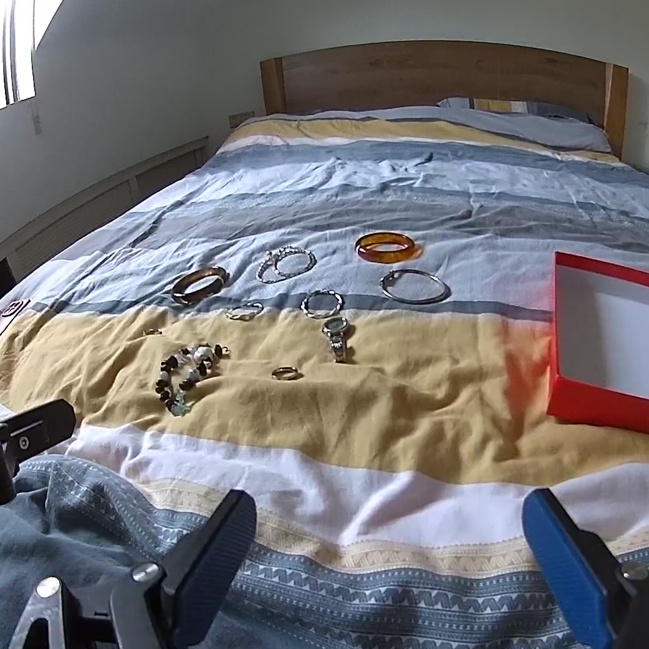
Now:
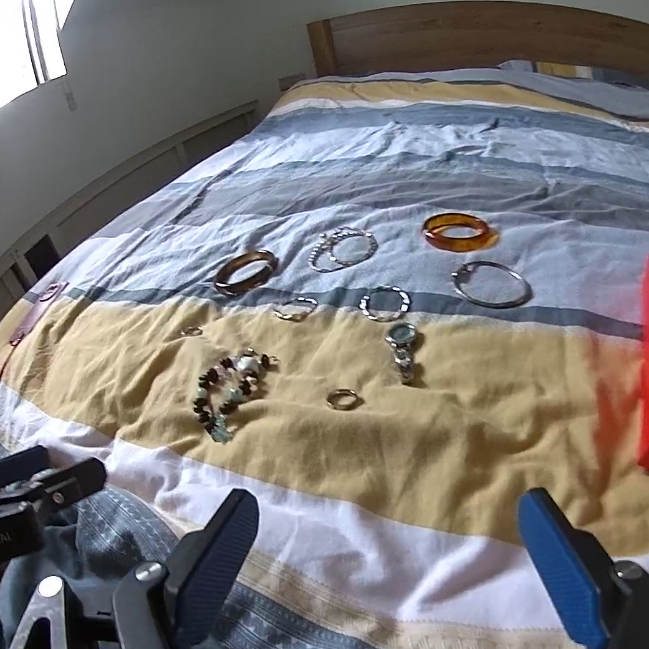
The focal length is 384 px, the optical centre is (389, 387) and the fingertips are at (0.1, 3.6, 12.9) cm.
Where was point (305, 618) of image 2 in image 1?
[257, 543]
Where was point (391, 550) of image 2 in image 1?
[330, 487]
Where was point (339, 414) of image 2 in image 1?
[282, 382]
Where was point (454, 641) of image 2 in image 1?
[391, 554]
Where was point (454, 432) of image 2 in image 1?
[380, 392]
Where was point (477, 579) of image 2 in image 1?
[408, 508]
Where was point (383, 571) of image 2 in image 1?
[323, 503]
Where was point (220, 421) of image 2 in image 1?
[180, 396]
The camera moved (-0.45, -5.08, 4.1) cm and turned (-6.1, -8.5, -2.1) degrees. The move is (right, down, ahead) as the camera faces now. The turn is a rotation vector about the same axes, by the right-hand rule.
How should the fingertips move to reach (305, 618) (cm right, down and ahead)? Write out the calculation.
Same point in image 1: (257, 543)
Lens distortion: too large to triangulate
Estimated depth ≈ 15.6 cm
Right of the camera ≈ -4.0 cm
Down from the camera ≈ 11.0 cm
From the fingertips = (right, down, depth) - fingertips = (-4.0, 11.0, 15.6) - (0.1, 3.6, 12.9) = (-4.1, 7.4, 2.7) cm
If I closed now, would that point be between the fingertips? no
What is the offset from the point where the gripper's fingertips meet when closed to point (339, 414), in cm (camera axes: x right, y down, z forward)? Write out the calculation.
Same point in image 1: (282, 382)
Lens distortion: small
Without the rotation = (282, 382) rotated by (6.1, 8.5, 2.1) degrees = (342, 339)
Shift in y = 339 - 414 = -75 px
Pixels from centre = 339 - 387 = -48 px
Depth = (focal length × move down - pixels from centre × move ahead) / shift = (384 × (-5.08) - (-48) × 4.1) / (-75) = (-1950.72 - (-196.8)) / (-75) = -1753.92 / (-75) = 23.4 cm
Right of the camera = (x - centre x) × depth / focal length = (339 - 389) × 23.4 / 384 = -3.0 cm
Down from the camera = (y - centre y) × depth / focal length = (414 - 387) × 23.4 / 384 = 1.6 cm
From the fingertips = (right, down, depth) - fingertips = (-3.0, 1.6, 23.4) - (0.1, 3.6, 12.9) = (-3.1, -2.0, 10.5) cm
If I closed now, would that point be between the fingertips? no
